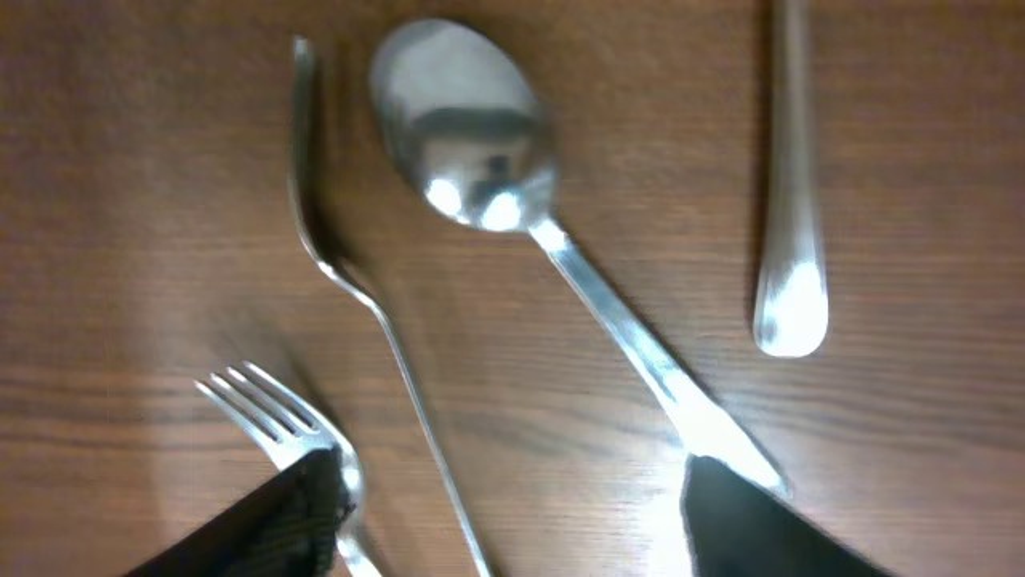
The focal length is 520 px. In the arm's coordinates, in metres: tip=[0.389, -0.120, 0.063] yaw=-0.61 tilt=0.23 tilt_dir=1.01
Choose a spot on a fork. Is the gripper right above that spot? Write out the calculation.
Fork: pixel (282, 423)
Going straight down, the gripper lands at: (511, 349)
Offset right in the picture ≈ -0.078 m
Offset up in the picture ≈ -0.028 m
Picture right, in the arm's axes = (cos(yaw), sin(yaw)) = (cos(-0.61), sin(-0.61)) = (0.820, -0.573)
Picture up, in the arm's axes = (-sin(yaw), cos(yaw)) = (0.573, 0.820)
Move = offset right × picture right + offset up × picture up = -0.078 × (0.820, -0.573) + (-0.028) × (0.573, 0.820) = (-0.080, 0.022) m
Goal = tip + move = (0.389, -0.120) + (-0.080, 0.022) = (0.309, -0.098) m
Length of the move = √((-0.080)² + 0.022²) = 0.083 m
Lined up (within 0.02 m)? 0.083 ≥ 0.02, so no
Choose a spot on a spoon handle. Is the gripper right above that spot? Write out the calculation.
Spoon handle: pixel (713, 435)
Going straight down, the gripper lands at: (511, 349)
Offset right in the picture ≈ 0.067 m
Offset up in the picture ≈ -0.029 m
Picture right, in the arm's axes = (cos(yaw), sin(yaw)) = (cos(-0.61), sin(-0.61)) = (0.820, -0.573)
Picture up, in the arm's axes = (-sin(yaw), cos(yaw)) = (0.573, 0.820)
Move = offset right × picture right + offset up × picture up = 0.067 × (0.820, -0.573) + (-0.029) × (0.573, 0.820) = (0.038, -0.062) m
Goal = tip + move = (0.389, -0.120) + (0.038, -0.062) = (0.427, -0.182) m
Length of the move = √(0.038² + (-0.062)²) = 0.073 m
Lined up (within 0.02 m)? 0.073 ≥ 0.02, so no
